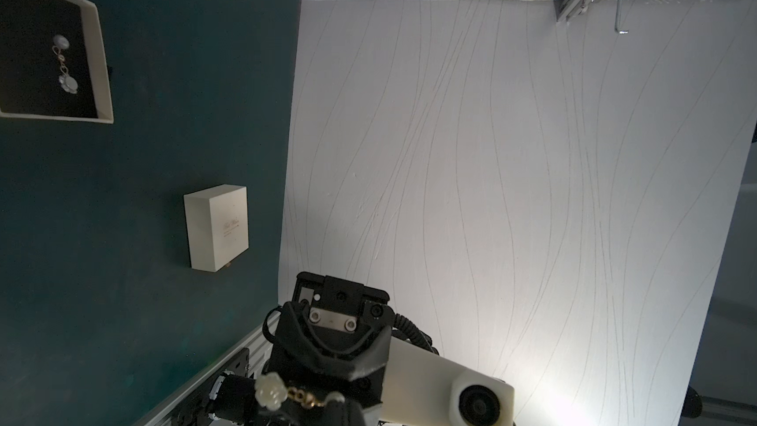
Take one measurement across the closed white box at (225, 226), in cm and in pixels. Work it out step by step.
Actual size ~ 8.6 cm
Endpoints: (187, 231), (248, 224)
Size in the image = sqrt((248 - 187)**2 + (231 - 224)**2) = 61 px
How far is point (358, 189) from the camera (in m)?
0.701
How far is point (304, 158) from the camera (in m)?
0.711
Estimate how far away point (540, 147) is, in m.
0.640
